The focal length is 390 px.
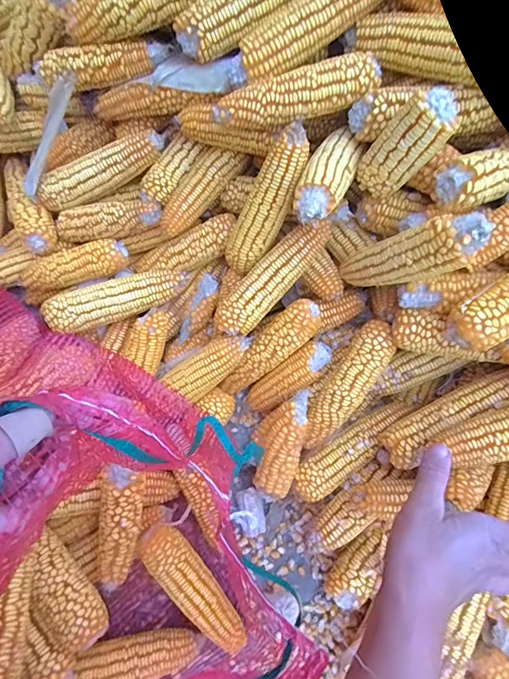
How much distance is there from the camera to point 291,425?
0.451m

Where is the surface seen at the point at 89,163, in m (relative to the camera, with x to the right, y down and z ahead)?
(-0.203, -0.216, 0.476)

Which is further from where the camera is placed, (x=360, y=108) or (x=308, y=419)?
(x=308, y=419)

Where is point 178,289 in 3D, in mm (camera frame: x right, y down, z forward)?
(-100, -66, 515)

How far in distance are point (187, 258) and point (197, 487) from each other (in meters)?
0.286

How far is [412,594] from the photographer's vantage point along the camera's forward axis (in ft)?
0.847

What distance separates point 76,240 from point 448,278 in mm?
456

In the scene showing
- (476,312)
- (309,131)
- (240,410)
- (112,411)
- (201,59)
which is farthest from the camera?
(240,410)

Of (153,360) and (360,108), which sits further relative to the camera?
(153,360)

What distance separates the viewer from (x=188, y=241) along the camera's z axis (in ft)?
1.649

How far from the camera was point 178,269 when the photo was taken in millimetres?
517

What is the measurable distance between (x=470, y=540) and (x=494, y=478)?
0.154 metres

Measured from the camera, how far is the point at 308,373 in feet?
1.575

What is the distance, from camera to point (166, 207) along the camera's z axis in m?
0.483

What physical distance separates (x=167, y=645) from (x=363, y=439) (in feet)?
1.031

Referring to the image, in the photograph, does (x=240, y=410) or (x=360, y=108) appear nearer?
(x=360, y=108)

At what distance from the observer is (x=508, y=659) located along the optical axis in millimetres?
392

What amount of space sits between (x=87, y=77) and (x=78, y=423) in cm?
41.2

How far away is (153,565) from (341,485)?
0.747 ft

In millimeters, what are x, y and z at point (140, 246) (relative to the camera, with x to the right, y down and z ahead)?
(-156, -128, 538)

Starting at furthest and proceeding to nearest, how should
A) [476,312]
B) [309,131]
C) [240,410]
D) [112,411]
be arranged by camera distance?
[240,410] > [309,131] > [476,312] > [112,411]

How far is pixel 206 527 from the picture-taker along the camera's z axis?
47.1 cm

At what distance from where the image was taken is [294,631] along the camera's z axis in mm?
369
